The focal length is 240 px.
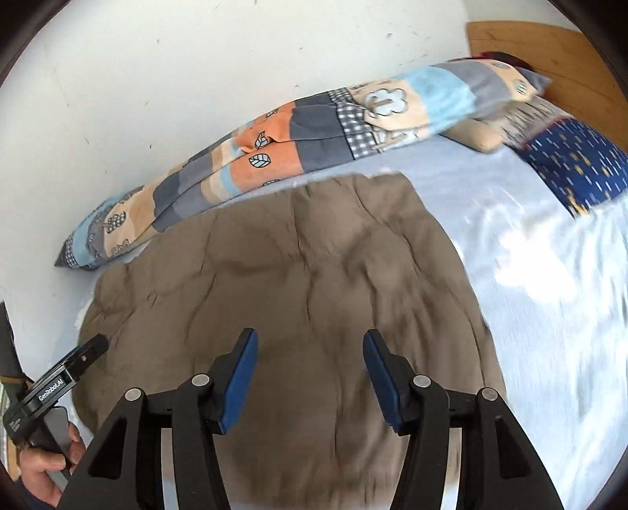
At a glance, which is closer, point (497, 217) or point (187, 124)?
point (497, 217)

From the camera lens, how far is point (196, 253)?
228 millimetres

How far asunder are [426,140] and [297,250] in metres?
0.541

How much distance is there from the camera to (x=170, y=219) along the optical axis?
63.0 centimetres

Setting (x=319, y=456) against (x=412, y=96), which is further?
(x=412, y=96)

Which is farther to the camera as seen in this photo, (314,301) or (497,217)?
(497,217)

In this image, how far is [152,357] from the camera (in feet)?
0.531

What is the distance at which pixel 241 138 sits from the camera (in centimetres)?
56.8

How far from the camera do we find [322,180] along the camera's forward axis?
0.806ft

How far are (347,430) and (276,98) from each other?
1077 millimetres

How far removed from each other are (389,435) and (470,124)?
0.647 meters

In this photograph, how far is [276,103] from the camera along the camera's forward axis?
0.825 metres

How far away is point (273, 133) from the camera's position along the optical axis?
0.521 m

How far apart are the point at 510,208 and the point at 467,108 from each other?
0.953 feet

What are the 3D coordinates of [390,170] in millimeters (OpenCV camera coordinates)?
(171, -212, 464)

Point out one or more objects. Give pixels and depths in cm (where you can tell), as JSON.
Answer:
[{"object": "patchwork blanket roll", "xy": [274, 149], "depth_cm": 53.1}, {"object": "navy dotted pillow", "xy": [581, 164]}]

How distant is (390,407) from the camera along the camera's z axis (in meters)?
0.069

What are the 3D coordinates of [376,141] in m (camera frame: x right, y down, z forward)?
(0.156, -0.302, 0.494)
